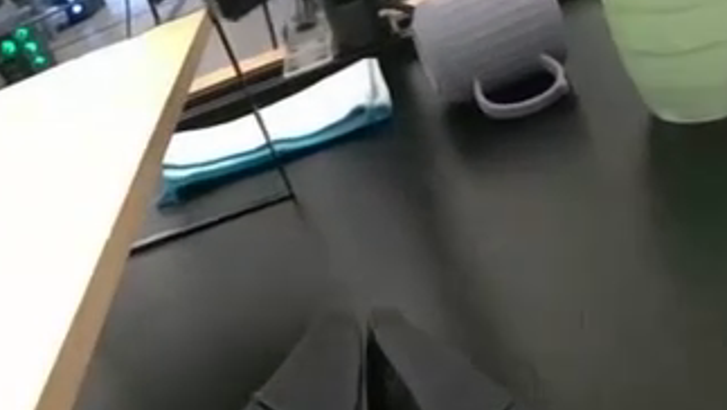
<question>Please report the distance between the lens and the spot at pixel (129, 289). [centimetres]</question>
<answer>49.8 centimetres.</answer>
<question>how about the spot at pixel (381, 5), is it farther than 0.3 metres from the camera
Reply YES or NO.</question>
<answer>YES.</answer>
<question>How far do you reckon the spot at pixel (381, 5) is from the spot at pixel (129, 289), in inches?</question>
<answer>14.4 inches.</answer>
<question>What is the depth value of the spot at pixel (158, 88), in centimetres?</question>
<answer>36.4 centimetres.</answer>
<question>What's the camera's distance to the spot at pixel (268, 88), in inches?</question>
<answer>27.7 inches.</answer>
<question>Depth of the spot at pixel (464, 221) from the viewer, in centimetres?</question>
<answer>43.2 centimetres.</answer>
